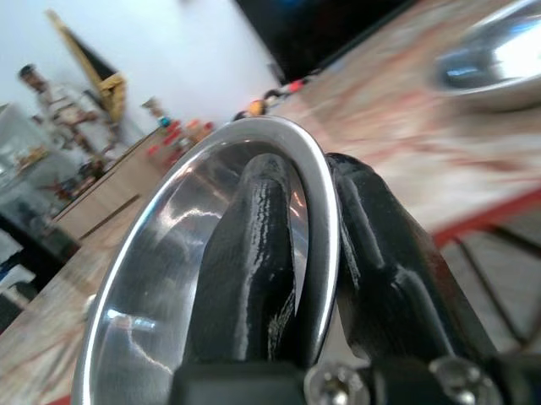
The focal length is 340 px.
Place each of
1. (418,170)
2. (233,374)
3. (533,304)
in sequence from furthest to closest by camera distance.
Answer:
(533,304), (418,170), (233,374)

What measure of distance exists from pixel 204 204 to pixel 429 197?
0.208 m

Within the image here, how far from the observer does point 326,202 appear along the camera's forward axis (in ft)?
0.240

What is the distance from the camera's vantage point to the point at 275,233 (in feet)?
0.213

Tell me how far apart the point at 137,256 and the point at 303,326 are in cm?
12.1

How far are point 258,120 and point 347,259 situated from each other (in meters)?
0.075

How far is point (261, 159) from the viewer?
0.314 feet

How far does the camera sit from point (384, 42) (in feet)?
2.791

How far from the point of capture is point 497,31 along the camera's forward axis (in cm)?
30.3

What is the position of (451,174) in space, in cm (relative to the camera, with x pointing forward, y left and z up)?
(29.3, -15.6, 2.1)

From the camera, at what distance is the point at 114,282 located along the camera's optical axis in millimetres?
157

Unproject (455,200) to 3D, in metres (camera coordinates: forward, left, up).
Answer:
(0.267, -0.145, -0.001)

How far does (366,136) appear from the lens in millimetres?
452

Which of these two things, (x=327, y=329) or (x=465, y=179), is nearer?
(x=327, y=329)

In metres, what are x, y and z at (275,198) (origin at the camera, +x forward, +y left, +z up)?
(0.072, -0.001, 0.000)

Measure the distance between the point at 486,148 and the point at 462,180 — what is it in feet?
0.133

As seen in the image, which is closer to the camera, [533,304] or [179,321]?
[179,321]

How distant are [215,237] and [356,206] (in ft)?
0.096

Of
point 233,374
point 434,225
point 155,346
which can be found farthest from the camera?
point 434,225

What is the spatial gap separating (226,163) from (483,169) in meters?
0.228

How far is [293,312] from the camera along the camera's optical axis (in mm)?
66

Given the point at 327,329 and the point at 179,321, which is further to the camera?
the point at 179,321

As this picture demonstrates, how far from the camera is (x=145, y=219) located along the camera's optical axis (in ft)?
0.547
